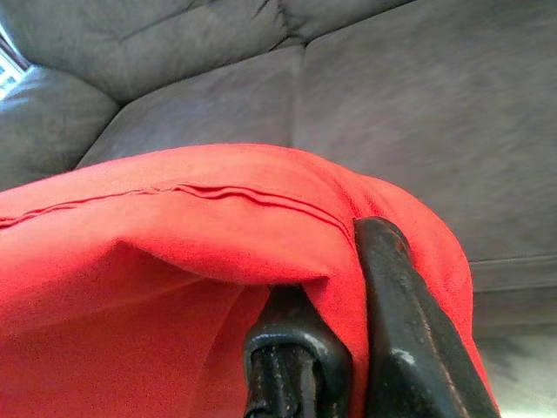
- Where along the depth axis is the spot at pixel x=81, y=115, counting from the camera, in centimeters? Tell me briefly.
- The spot at pixel x=81, y=115 has a depth from the camera of 80.0 cm.
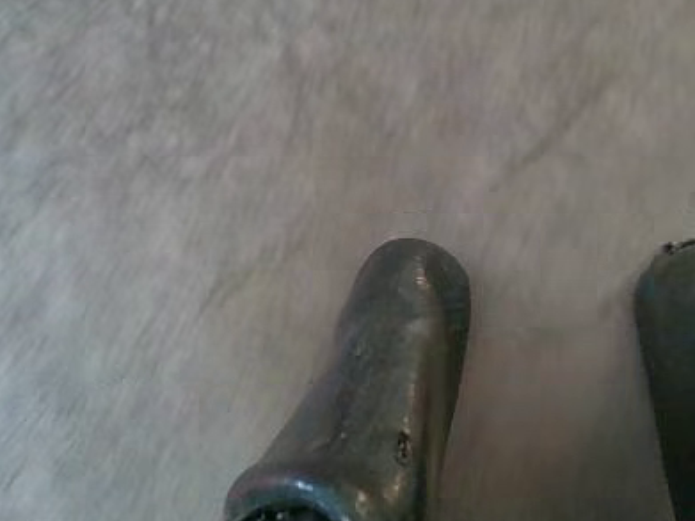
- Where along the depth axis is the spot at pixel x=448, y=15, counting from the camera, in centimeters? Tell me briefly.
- The spot at pixel x=448, y=15 has a depth from the camera of 10.8 cm.
